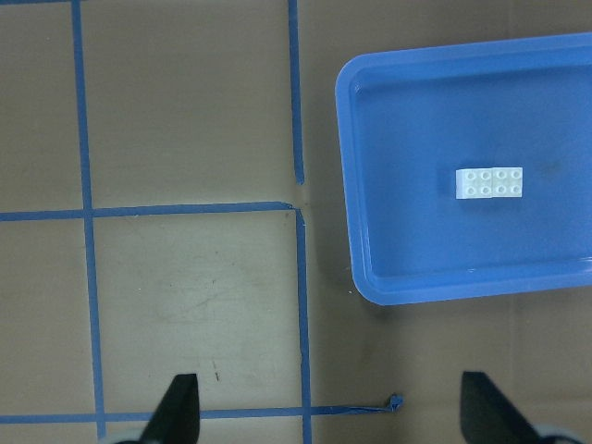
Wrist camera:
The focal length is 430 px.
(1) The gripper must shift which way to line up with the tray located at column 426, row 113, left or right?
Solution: For the tray located at column 426, row 113, it's right.
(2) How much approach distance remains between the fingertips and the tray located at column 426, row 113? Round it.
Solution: 34 centimeters in the pointing direction.
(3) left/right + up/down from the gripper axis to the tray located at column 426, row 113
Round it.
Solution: You'd move 13 centimeters right and 14 centimeters up.
